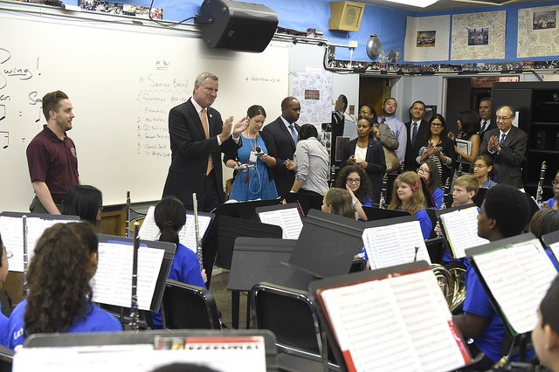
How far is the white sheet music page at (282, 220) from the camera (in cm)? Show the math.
Endpoints: (260, 222), (302, 222)
Actual size ~ 27.0 cm
Size in pixels = 302 - 260 = 42 px
Focal length ~ 690 px
Distance = focal length * actual size / size in pixels = 690 * 27.0 / 42 = 443.6 cm
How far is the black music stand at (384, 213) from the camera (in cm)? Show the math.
Endpoints: (365, 213), (410, 215)
Actual size ~ 30.9 cm
Size in pixels = sqrt((410 - 365)**2 + (215 - 213)**2) = 45 px
Distance = focal length * actual size / size in pixels = 690 * 30.9 / 45 = 473.8 cm
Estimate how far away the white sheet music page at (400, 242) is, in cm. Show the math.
Endpoints: (365, 252), (425, 242)
Actual size ~ 31.7 cm
Size in pixels = sqrt((425 - 365)**2 + (252 - 242)**2) = 61 px
Distance = focal length * actual size / size in pixels = 690 * 31.7 / 61 = 358.6 cm
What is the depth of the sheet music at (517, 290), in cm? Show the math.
Endpoints: (484, 244), (532, 331)
Actual size ~ 35.3 cm
Size in pixels = sqrt((532 - 484)**2 + (331 - 244)**2) = 99 px
Distance = focal length * actual size / size in pixels = 690 * 35.3 / 99 = 246.0 cm
